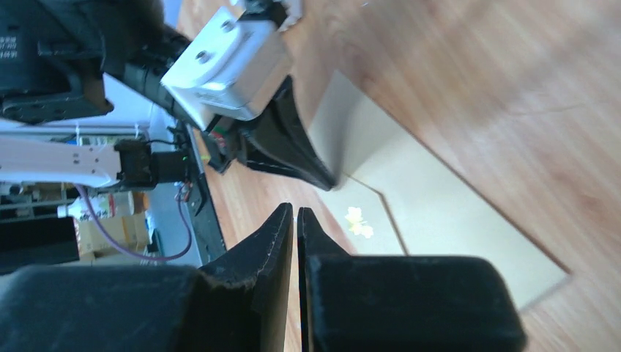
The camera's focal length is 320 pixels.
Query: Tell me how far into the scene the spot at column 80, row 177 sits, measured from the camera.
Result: 46.4 cm
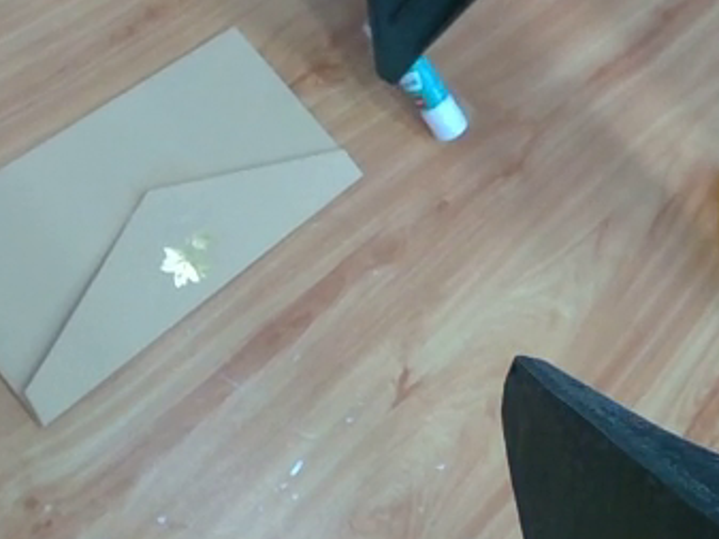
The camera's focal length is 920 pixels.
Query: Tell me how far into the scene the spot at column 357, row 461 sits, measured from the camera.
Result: 45.8 cm
